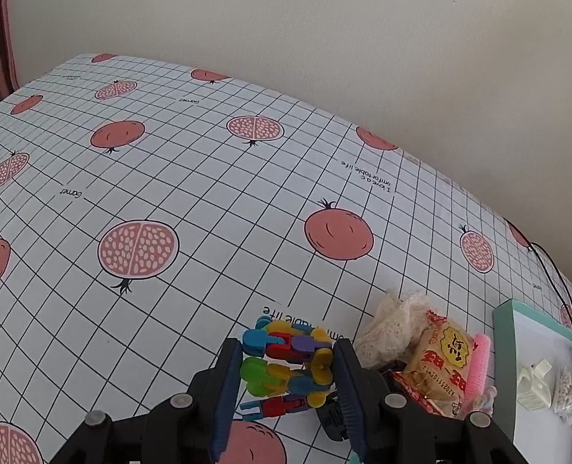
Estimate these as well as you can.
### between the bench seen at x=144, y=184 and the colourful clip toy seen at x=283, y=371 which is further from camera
bench

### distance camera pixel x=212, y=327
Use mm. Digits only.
196

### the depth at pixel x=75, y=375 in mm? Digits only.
147

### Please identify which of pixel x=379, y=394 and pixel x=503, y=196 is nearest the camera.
pixel x=379, y=394

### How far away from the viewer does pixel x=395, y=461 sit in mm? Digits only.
48

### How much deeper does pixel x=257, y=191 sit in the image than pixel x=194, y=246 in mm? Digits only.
53

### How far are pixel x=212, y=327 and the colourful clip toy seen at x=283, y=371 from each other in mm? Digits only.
99

